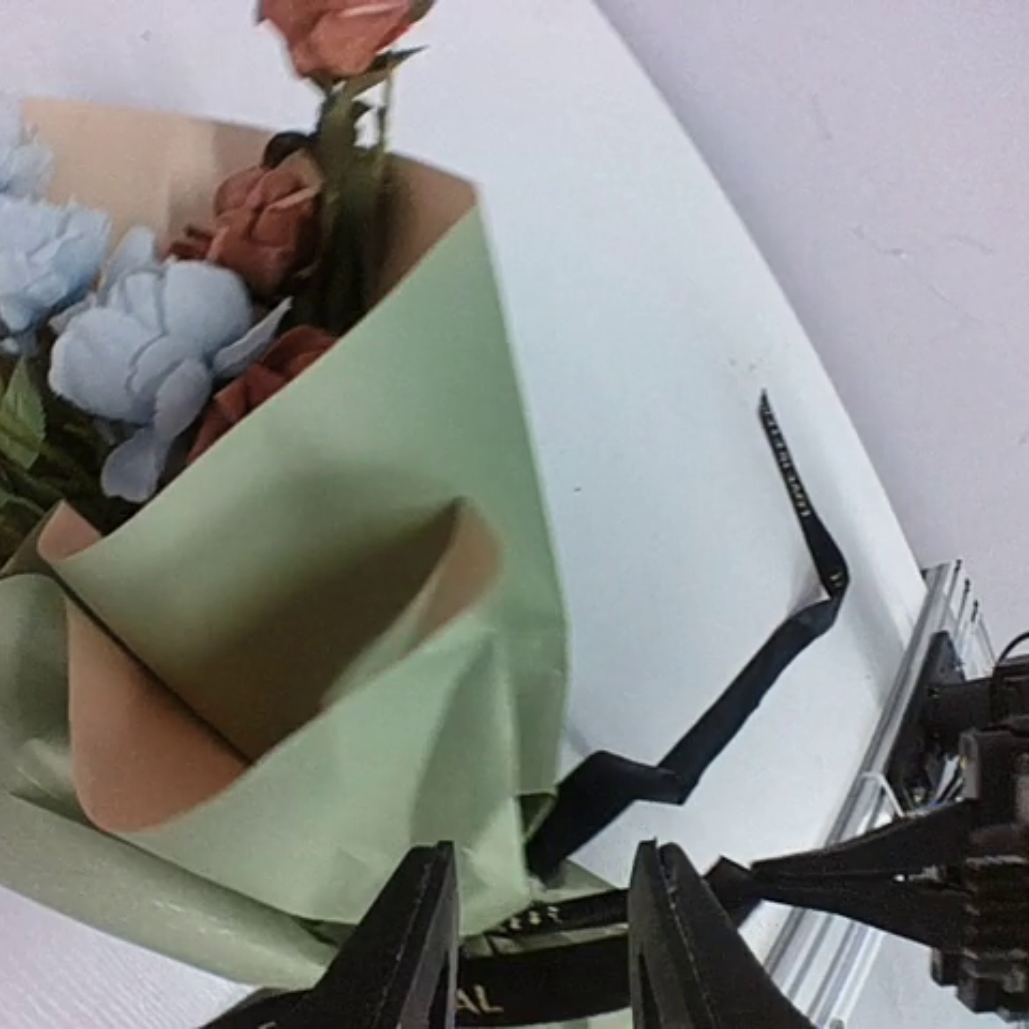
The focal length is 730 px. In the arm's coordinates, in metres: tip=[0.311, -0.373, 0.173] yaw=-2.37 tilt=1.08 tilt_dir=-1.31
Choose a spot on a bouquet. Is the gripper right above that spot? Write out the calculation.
Bouquet: at (226, 601)
Going straight down, the gripper lands at: (212, 818)
Offset right in the picture ~ -0.029 m
Offset up in the picture ~ 0.051 m
Picture right, in the arm's axes = (cos(yaw), sin(yaw)) = (cos(-2.37), sin(-2.37)) = (-0.717, -0.697)
Picture up, in the arm's axes = (-sin(yaw), cos(yaw)) = (0.697, -0.717)
Move = offset right * picture right + offset up * picture up = -0.029 * (-0.717, -0.697) + 0.051 * (0.697, -0.717) = (0.056, -0.016) m
Target = tip + move = (0.311, -0.373) + (0.056, -0.016) = (0.367, -0.389) m
Distance to move = sqrt(0.056**2 + (-0.016)**2) = 0.058 m
Lined up (within 0.02 m)? 0.058 >= 0.02, so no
